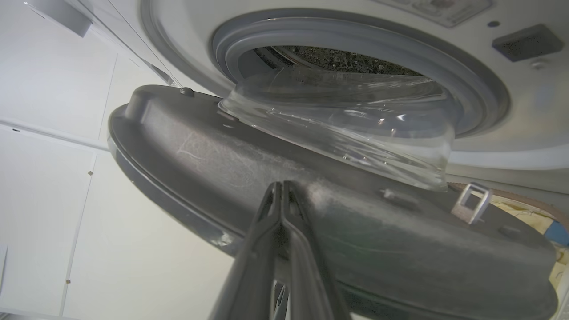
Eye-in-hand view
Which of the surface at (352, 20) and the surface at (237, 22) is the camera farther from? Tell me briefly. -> The surface at (237, 22), I'd say.
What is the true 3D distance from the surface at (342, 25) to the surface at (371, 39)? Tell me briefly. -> Estimated: 1.8 cm.
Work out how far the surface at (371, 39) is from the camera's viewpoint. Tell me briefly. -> 12.2 cm or so.
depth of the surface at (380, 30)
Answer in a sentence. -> It's about 11.5 cm away.
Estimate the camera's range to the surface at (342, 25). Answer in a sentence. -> That's 12.1 cm.
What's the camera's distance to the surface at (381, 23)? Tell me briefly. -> 11.0 cm, roughly.
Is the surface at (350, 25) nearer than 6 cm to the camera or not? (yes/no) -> no
